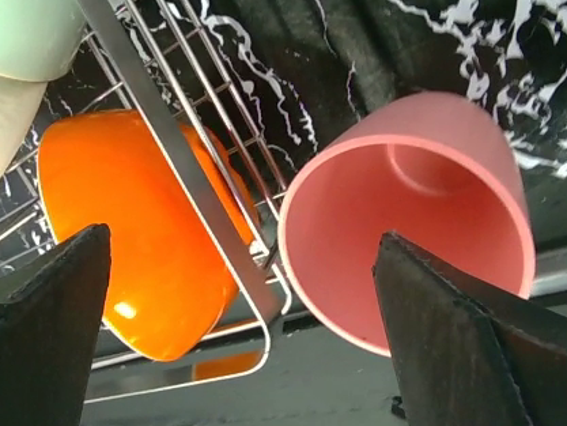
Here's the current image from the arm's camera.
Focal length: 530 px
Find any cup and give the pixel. (403, 217)
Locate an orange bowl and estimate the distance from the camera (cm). (144, 237), 19 cm
